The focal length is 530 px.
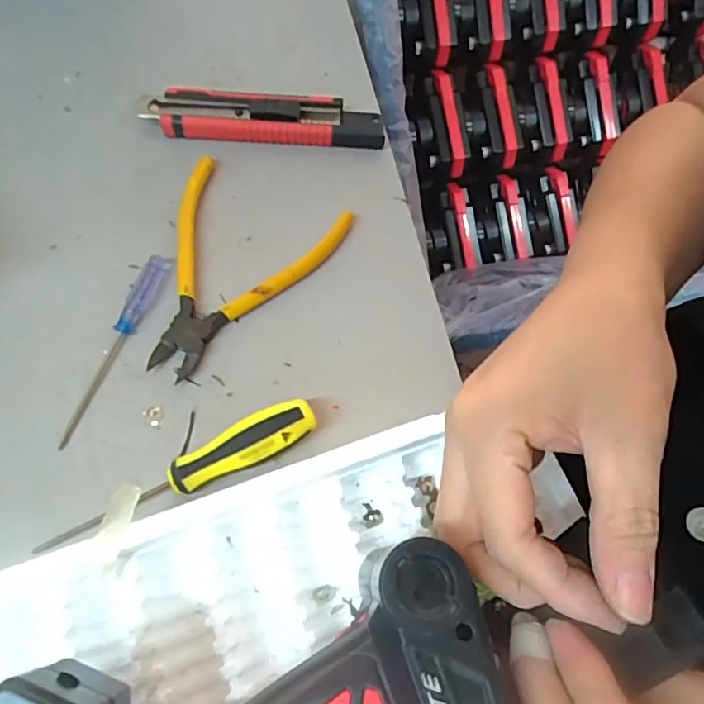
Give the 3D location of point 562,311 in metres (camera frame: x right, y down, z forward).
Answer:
(0.076, -0.015, 0.191)

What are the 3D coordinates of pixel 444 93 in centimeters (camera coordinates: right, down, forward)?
(12.2, -34.2, 70.3)

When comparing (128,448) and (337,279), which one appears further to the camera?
(337,279)

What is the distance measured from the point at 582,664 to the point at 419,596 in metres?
0.059

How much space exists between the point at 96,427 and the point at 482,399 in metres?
0.224

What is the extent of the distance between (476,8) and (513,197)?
9.83 inches

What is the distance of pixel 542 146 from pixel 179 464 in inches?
27.55

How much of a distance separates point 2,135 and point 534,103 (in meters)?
0.666

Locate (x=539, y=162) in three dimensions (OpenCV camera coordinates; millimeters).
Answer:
(271, -275, 769)

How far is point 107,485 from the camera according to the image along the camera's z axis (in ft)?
0.928

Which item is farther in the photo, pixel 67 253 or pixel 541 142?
pixel 541 142

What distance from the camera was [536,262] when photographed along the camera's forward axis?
2.315 ft

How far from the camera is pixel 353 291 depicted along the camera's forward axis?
0.337 m

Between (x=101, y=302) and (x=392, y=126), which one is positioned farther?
(x=392, y=126)

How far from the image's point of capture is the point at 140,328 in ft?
1.035

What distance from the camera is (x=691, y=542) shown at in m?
0.284

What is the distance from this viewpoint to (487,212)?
0.783m

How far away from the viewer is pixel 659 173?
0.879 ft

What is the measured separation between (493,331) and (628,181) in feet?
0.950

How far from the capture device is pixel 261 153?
0.372m

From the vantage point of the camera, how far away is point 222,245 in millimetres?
341

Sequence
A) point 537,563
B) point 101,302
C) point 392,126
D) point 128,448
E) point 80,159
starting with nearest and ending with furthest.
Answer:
1. point 537,563
2. point 128,448
3. point 101,302
4. point 80,159
5. point 392,126

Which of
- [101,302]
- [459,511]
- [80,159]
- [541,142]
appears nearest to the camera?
[459,511]
